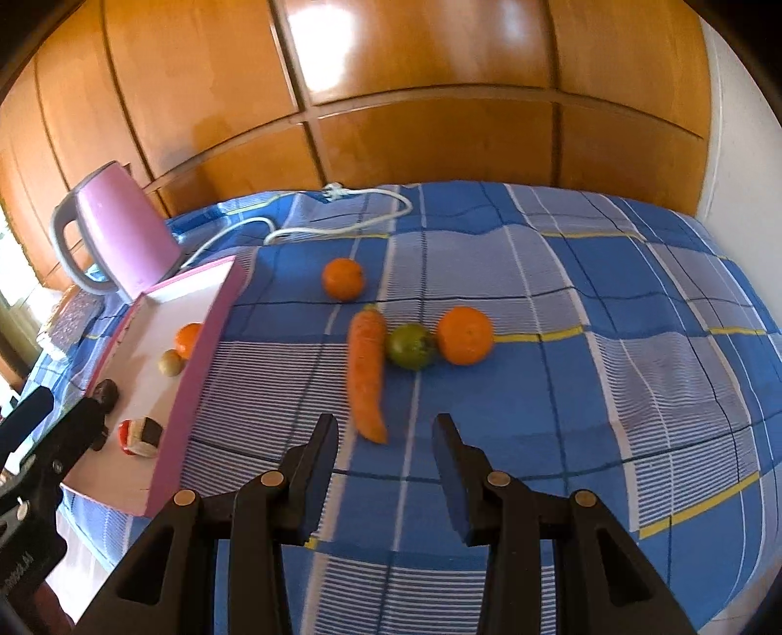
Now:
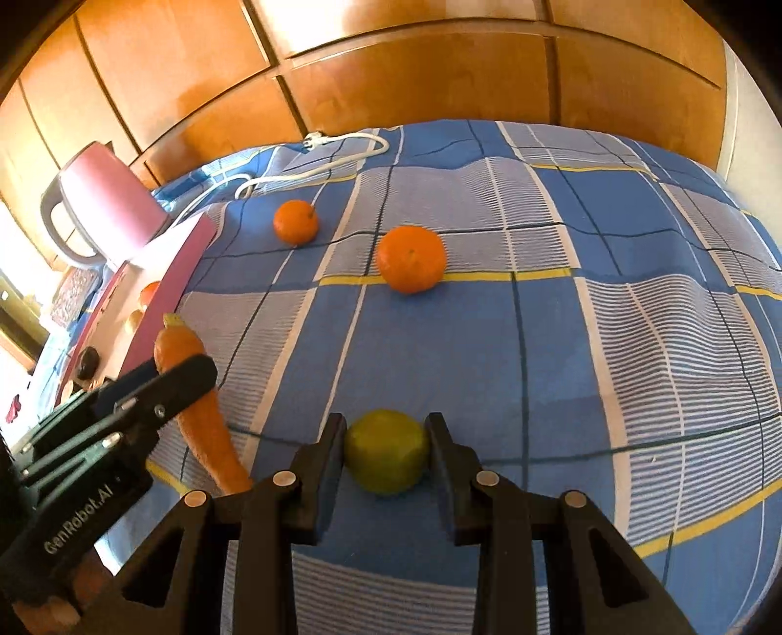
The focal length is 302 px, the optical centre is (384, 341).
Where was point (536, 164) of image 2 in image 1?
[545, 232]
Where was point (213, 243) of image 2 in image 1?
[245, 288]
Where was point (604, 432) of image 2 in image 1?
[616, 449]
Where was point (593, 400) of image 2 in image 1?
[605, 427]
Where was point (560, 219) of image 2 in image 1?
[570, 283]
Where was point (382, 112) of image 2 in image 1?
[399, 167]
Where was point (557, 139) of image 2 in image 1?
[559, 205]
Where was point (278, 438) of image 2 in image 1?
[365, 477]
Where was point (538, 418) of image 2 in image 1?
[570, 444]
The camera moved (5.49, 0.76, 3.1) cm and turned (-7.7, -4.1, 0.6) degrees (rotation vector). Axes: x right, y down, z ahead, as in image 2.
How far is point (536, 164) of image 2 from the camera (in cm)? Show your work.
Same point in image 1: (545, 232)
Lens distortion: too large to triangulate
Depth: about 22.8 cm
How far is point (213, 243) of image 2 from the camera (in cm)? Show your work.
Same point in image 1: (245, 288)
Lens distortion: too large to triangulate
Depth: about 28.7 cm
